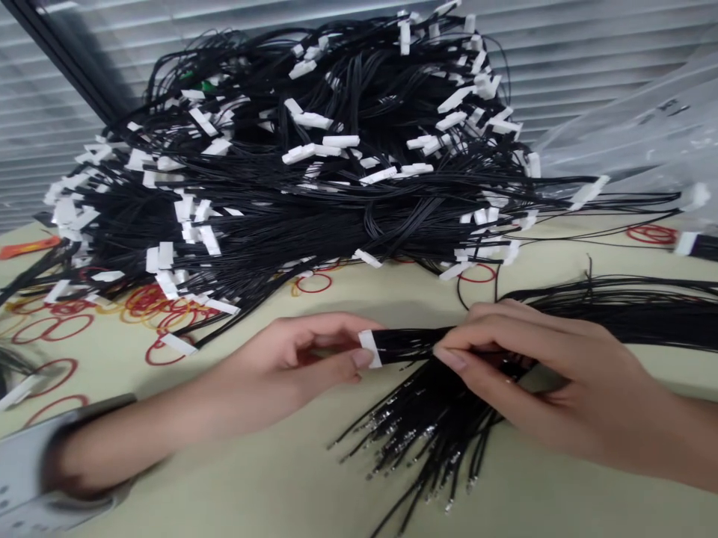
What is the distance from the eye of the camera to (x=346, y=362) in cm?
13.4

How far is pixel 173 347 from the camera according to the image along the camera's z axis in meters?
0.183

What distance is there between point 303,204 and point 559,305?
0.257m

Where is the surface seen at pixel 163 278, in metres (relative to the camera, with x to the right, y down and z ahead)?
(-0.165, 0.011, 0.189)

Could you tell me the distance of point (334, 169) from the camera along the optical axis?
8.45 inches

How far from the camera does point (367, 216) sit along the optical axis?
0.237 meters

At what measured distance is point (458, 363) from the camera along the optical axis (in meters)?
0.122

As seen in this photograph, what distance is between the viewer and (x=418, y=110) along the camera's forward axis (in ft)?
0.764

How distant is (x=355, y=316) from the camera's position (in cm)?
15.2

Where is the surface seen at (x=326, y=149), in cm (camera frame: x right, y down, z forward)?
(-3.0, -14.0, 20.5)

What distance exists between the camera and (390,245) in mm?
237

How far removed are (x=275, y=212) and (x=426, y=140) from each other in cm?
17.1

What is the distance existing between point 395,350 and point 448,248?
14.4 centimetres

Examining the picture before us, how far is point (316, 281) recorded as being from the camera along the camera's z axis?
0.815 feet

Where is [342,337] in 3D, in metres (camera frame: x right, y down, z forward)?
(-0.013, 0.065, 0.168)
